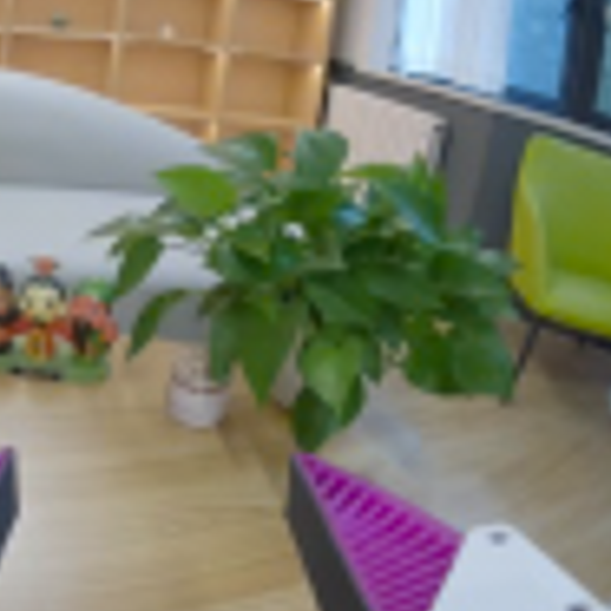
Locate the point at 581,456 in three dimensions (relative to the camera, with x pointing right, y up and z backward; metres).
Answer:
(0.901, -0.486, -1.614)

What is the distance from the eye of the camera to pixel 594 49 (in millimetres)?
2378

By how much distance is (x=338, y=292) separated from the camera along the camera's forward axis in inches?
20.90

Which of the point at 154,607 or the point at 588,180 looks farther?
the point at 588,180

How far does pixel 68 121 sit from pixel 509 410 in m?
1.635

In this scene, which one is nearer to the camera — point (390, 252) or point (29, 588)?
point (29, 588)

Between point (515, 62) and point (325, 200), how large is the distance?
2751 millimetres

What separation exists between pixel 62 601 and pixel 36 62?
9.190ft

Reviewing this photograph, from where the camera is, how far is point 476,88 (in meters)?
2.647

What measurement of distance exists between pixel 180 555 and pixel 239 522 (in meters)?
0.074

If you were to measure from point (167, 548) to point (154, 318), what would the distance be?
277 mm

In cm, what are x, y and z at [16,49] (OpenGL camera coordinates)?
(-139.5, 128.0, -239.5)

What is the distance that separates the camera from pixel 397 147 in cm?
270.0

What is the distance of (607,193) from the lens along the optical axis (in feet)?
6.349

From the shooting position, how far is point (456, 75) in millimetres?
2737

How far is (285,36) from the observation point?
3155mm

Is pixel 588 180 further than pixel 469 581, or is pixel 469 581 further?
pixel 588 180

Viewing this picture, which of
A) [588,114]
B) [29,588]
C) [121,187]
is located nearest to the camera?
[29,588]

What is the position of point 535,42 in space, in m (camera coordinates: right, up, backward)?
(1.312, 1.311, -2.660)

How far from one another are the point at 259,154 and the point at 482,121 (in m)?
1.920

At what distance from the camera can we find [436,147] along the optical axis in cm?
249.2

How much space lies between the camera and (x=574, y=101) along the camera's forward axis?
2.539 metres

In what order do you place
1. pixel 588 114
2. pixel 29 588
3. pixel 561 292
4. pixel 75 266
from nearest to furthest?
pixel 29 588 → pixel 75 266 → pixel 561 292 → pixel 588 114
